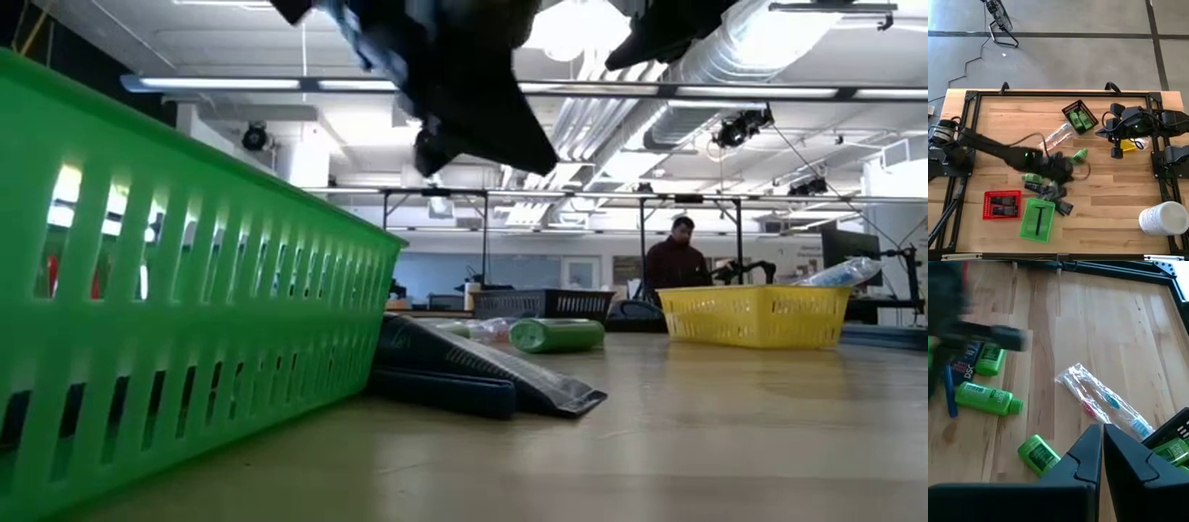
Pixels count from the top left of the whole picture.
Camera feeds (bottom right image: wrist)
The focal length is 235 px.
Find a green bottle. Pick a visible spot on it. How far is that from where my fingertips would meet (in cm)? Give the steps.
Where the fingertips would meet: pixel (1105, 431), depth ≈ 10.9 cm
Green bottle: pixel (989, 397), depth ≈ 35.1 cm
Forward = object depth − fingertip depth = 35.1 − 10.9 = 24.2 cm
Right of the fingertips ≈ -15.1 cm
Down from the fingertips ≈ -0.9 cm
Straight-line distance = √(forward² + right² + down²) = √(24.2² + (-15.1)² + (-0.9)²) = 28.5 cm
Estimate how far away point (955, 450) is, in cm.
32.6
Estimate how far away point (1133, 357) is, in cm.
48.7
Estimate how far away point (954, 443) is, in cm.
33.0
